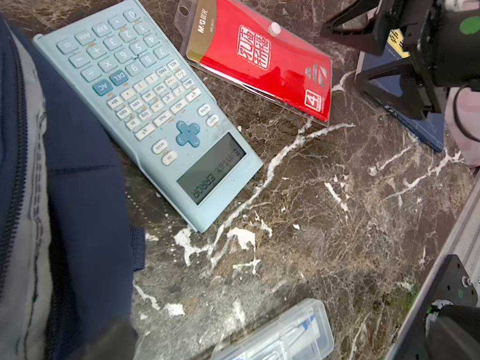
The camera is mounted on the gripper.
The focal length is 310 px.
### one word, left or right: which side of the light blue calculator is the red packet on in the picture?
right

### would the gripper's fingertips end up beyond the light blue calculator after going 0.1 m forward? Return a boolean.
false

